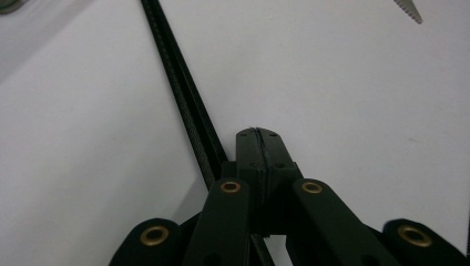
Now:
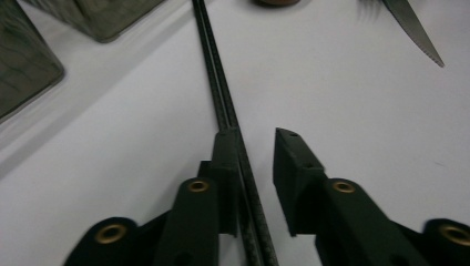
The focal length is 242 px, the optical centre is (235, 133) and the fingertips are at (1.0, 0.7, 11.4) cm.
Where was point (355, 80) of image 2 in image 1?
[319, 45]
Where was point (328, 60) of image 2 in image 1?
[288, 22]
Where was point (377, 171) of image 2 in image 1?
[343, 153]
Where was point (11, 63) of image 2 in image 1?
out of view
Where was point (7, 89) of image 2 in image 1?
out of view
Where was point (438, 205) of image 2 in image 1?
[409, 189]
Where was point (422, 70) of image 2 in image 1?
[397, 28]
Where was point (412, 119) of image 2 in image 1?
[384, 88]
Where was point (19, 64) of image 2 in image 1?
out of view
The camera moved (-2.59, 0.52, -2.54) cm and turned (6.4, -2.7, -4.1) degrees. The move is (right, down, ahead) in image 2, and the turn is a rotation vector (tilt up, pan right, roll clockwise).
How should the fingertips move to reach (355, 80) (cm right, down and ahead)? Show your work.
Same point in image 1: (319, 45)
Lens distortion: small
Without the rotation = (319, 45) rotated by (-6.4, 2.7, 4.1) degrees = (334, 80)
Parallax in x = 334 - 355 = -21 px
Pixels from centre = 334 - 235 = 99 px
Depth = (focal length × move right - pixels from centre × move ahead) / parallax = (242 × (-2.59) - 99 × (-2.54)) / (-21) = (-626.78 - (-251.46)) / (-21) = -375.32 / (-21) = 17.9 cm
Right of the camera = (x - centre x) × depth / focal length = (355 - 235) × 17.9 / 242 = 8.9 cm
Down from the camera = (y - centre y) × depth / focal length = (80 - 133) × 17.9 / 242 = -3.9 cm
From the fingertips = (right, down, depth) - fingertips = (8.9, -3.9, 17.9) - (1.0, 0.7, 11.4) = (7.9, -4.6, 6.5) cm
Is that point where the fingertips would close? no
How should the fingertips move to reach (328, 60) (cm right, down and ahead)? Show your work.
Same point in image 1: (288, 22)
Lens distortion: small
Without the rotation = (288, 22) rotated by (-6.4, 2.7, 4.1) degrees = (304, 56)
Parallax in x = 304 - 328 = -24 px
Pixels from centre = 304 - 235 = 69 px
Depth = (focal length × move right - pixels from centre × move ahead) / parallax = (242 × (-2.59) - 69 × (-2.54)) / (-24) = (-626.78 - (-175.26)) / (-24) = -451.52 / (-24) = 18.8 cm
Right of the camera = (x - centre x) × depth / focal length = (328 - 235) × 18.8 / 242 = 7.2 cm
Down from the camera = (y - centre y) × depth / focal length = (60 - 133) × 18.8 / 242 = -5.7 cm
From the fingertips = (right, down, depth) - fingertips = (7.2, -5.7, 18.8) - (1.0, 0.7, 11.4) = (6.2, -6.4, 7.4) cm
Is that point where the fingertips would close? no
